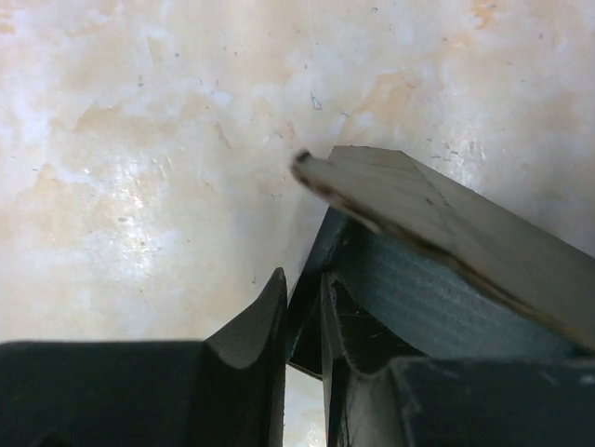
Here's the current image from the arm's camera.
Query: is the point at (255, 44) closer than 200 millimeters to the camera
Options: No | Yes
Result: Yes
Query: What is the depth value of the point at (244, 144)?
Options: 160 millimeters | 75 millimeters
Result: 160 millimeters
Query: How far is the point at (34, 272) from where the picture was taken?
Options: 174 millimeters | 245 millimeters
Result: 174 millimeters
Query: how far away is the point at (338, 42) from the camera in this shot
Options: 151 millimeters | 74 millimeters | 106 millimeters
Result: 151 millimeters
Query: Give me the range from the camera to the point at (283, 237).
Options: 49 millimeters | 165 millimeters | 73 millimeters | 110 millimeters
Result: 165 millimeters
Query: How far is it from the point at (498, 66) over to the point at (244, 144)?
Options: 102 millimeters | 216 millimeters | 48 millimeters
Result: 102 millimeters
